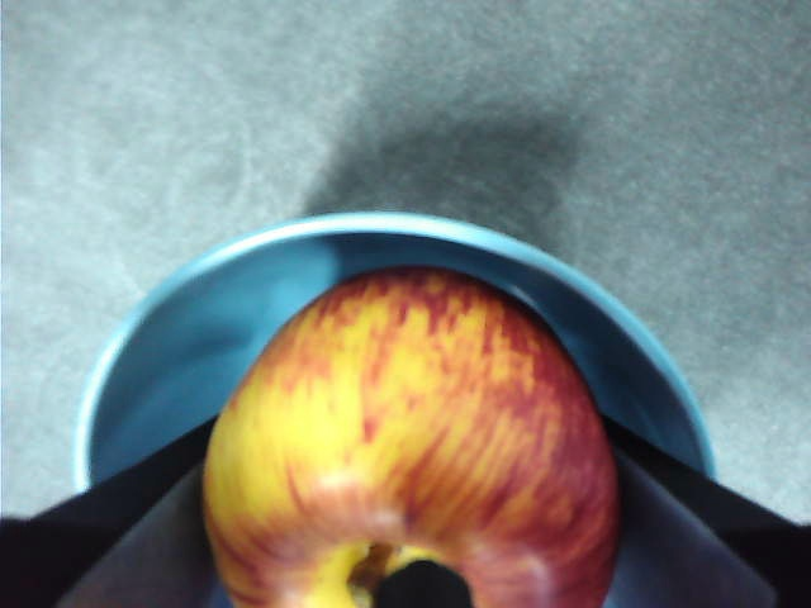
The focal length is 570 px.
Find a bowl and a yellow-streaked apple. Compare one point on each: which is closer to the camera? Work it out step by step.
Bowl: at (166, 342), depth ≈ 11.5 cm
Yellow-streaked apple: at (406, 431), depth ≈ 7.3 cm
Compare the depths: 7.3 < 11.5
Closer: yellow-streaked apple
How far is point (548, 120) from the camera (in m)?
0.14
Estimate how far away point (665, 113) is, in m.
0.13
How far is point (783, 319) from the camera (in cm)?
14.6
